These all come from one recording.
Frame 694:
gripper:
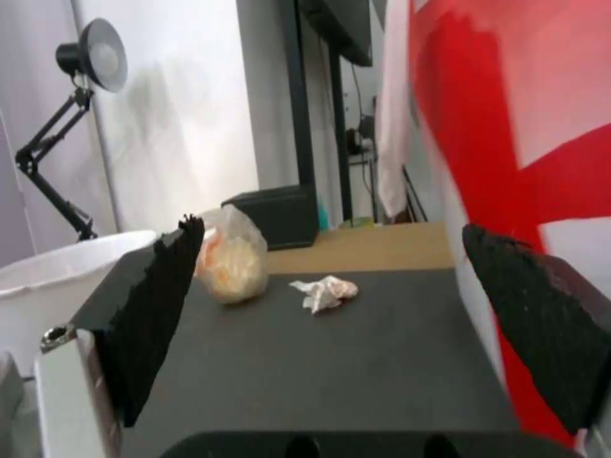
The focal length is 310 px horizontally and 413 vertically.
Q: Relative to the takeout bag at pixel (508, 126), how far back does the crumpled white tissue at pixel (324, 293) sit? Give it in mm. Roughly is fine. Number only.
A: 254
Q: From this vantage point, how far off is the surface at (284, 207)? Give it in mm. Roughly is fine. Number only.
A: 676
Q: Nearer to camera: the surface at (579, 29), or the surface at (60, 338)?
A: surface at (60, 338)
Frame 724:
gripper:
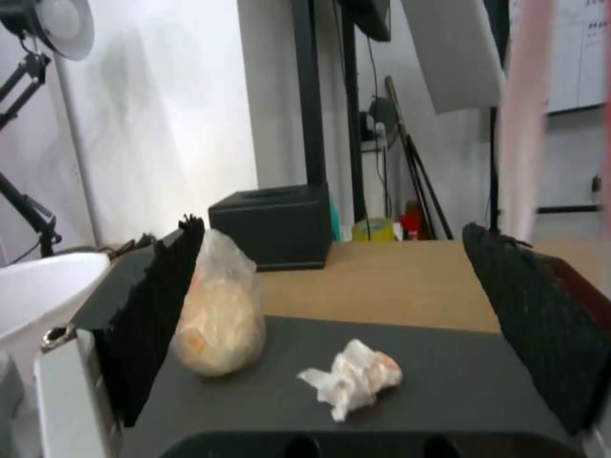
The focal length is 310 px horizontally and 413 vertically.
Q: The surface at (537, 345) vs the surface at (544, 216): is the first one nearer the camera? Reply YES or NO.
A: YES.
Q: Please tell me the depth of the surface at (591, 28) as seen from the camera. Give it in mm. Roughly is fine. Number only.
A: 1998
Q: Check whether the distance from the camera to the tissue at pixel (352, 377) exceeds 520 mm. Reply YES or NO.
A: NO.
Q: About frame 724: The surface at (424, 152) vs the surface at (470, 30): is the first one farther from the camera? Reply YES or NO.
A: YES.
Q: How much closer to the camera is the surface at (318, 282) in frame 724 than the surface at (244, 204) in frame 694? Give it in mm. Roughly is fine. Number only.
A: 205
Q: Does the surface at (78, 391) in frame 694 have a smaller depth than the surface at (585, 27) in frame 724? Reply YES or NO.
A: YES.
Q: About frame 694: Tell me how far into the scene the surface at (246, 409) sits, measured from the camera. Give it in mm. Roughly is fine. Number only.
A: 287
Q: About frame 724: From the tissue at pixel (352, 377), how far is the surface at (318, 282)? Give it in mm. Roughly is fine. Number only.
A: 230
